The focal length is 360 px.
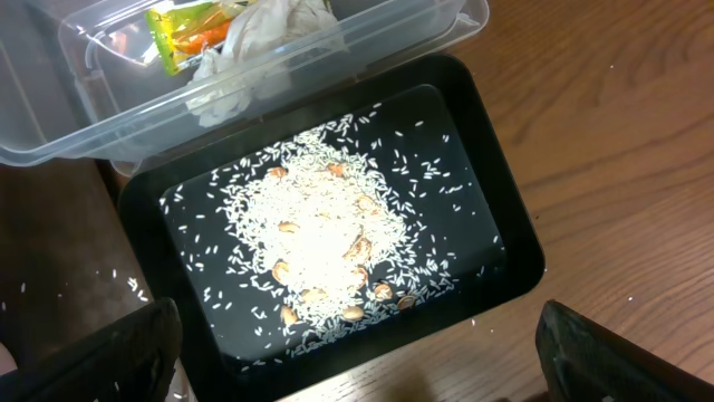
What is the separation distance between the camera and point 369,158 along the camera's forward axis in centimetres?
29.1

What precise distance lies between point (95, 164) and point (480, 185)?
310mm

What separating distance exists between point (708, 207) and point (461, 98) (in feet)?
0.749

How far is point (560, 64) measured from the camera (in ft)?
0.967

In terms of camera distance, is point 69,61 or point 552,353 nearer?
point 552,353

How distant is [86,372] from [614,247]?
349 millimetres

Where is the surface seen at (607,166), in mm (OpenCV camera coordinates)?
(209, -27, 295)

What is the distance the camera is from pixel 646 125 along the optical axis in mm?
296

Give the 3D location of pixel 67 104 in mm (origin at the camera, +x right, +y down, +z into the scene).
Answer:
(-208, -69, 260)

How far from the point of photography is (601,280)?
0.966 ft

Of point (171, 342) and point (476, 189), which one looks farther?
point (476, 189)

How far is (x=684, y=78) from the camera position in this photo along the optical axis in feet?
0.973

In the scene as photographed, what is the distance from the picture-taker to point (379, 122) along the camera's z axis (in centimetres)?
29.1

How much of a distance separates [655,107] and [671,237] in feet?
0.354

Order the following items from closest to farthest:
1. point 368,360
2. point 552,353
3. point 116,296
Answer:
point 552,353 → point 368,360 → point 116,296

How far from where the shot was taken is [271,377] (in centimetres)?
28.4

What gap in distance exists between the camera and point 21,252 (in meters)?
0.286
